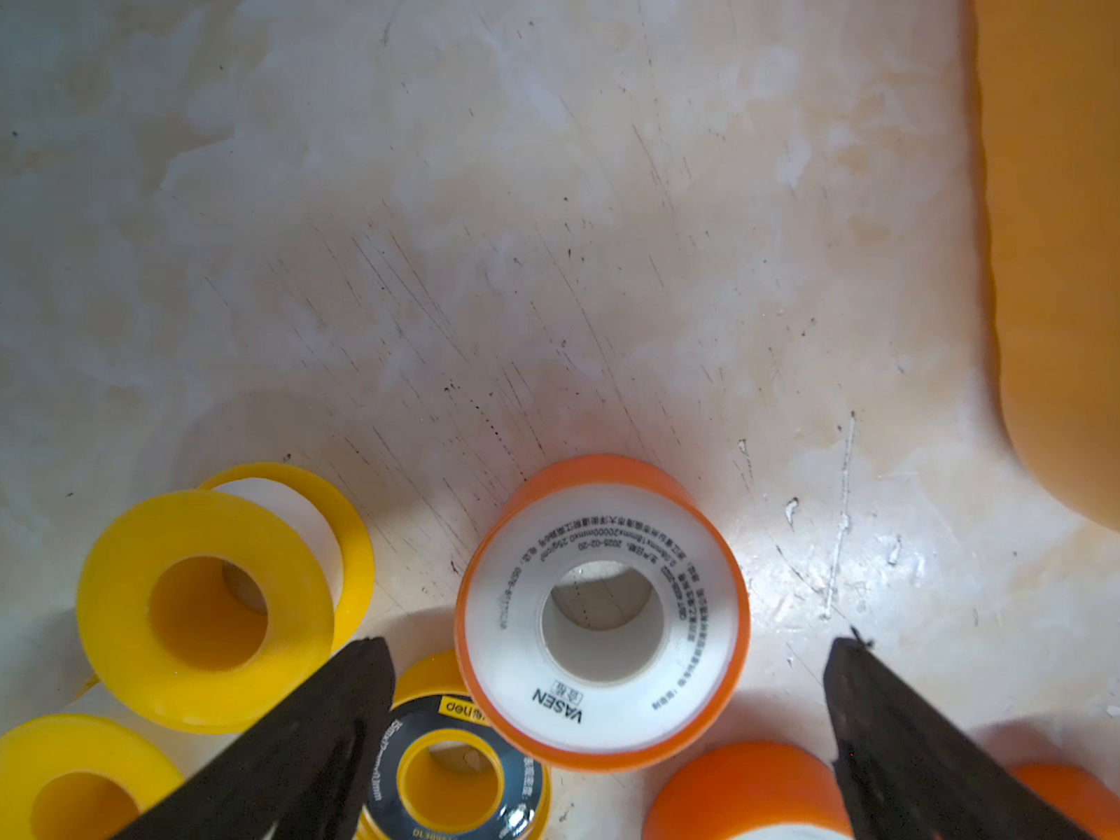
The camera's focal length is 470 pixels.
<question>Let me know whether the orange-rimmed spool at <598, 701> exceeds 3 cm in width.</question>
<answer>yep</answer>
